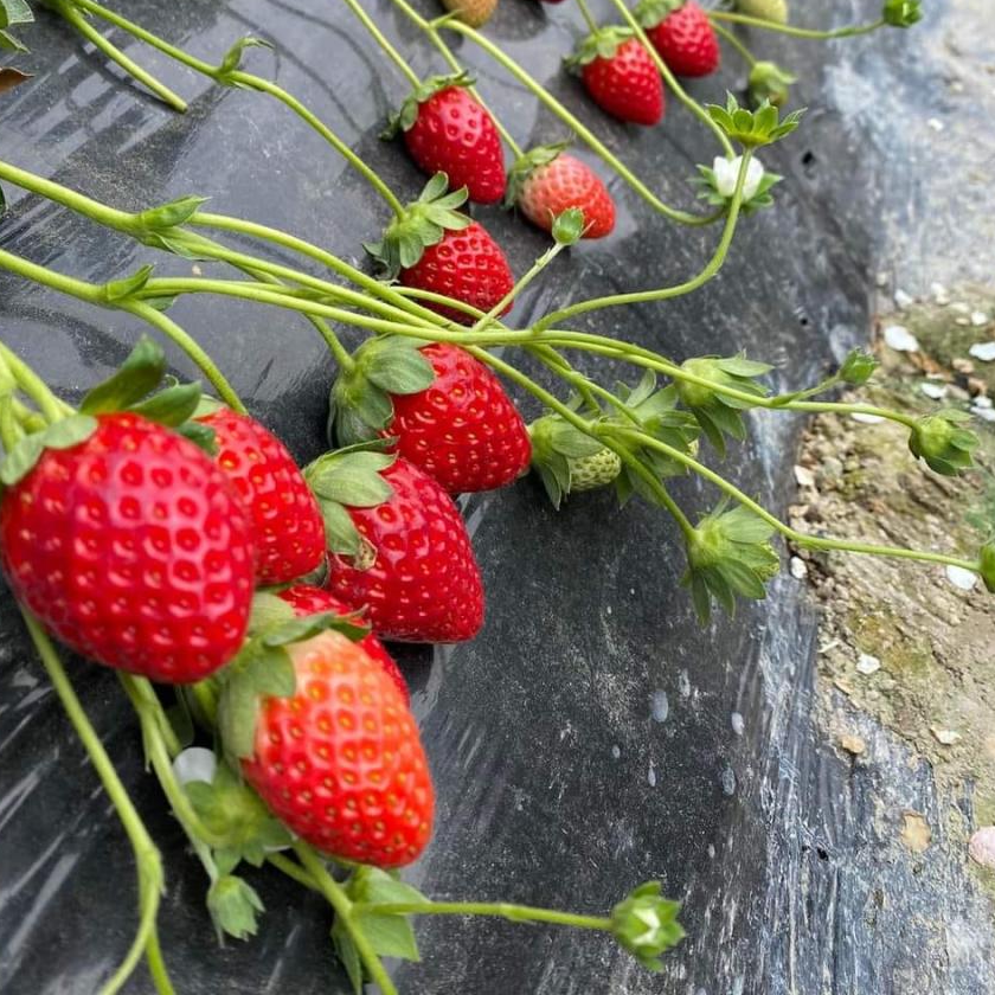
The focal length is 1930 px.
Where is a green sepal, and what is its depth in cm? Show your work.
Location: (729, 559)
Endpoints: (704, 624), (746, 507)
Apparent span = sqrt((746 - 704)**2 + (624 - 507)**2) = 124 px
Actual span ~ 2.4 cm
Distance from the camera = focal length * actual span / apparent span = 1930 * 2.4 / 124 = 37.4 cm
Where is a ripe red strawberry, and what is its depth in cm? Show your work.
Location: (130, 551)
Endpoints: (43, 454), (231, 658)
Apparent span = sqrt((231 - 43)**2 + (658 - 454)**2) = 277 px
Actual span ~ 4.2 cm
Distance from the camera = focal length * actual span / apparent span = 1930 * 4.2 / 277 = 29.3 cm
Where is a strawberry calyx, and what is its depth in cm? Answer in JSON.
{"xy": [79, 428], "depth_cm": 29.1}
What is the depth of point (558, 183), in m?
0.48
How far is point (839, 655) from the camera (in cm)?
47.5
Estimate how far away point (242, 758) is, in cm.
29.8
